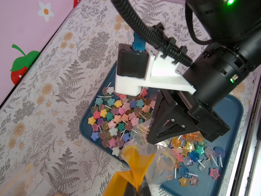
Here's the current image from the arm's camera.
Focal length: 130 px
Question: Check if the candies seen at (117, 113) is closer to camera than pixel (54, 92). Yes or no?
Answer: yes

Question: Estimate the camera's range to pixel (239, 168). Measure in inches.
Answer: 11.2 in

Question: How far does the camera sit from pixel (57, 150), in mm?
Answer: 397 mm

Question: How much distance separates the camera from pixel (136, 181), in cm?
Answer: 7.9 cm

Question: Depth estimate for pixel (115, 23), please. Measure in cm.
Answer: 51.1 cm

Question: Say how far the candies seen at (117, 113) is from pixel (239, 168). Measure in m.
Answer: 0.318 m

